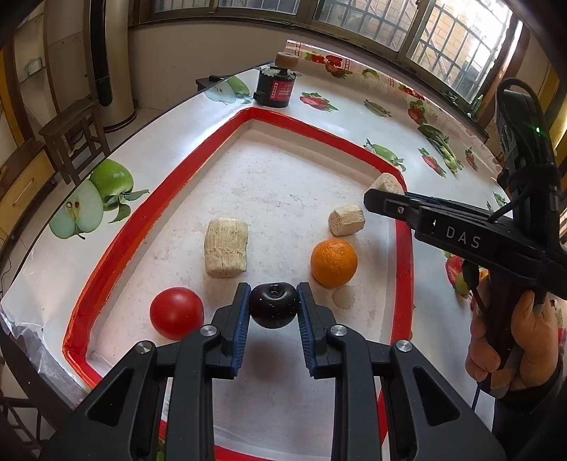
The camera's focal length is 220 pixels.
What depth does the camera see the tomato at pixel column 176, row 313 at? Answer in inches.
4 in
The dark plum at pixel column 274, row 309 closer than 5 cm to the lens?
no
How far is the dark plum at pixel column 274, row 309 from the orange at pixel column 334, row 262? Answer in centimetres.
6 cm
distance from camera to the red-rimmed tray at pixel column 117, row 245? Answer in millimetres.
115 mm
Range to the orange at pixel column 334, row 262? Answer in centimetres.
14 cm
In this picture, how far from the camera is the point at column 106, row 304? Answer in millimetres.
110 mm
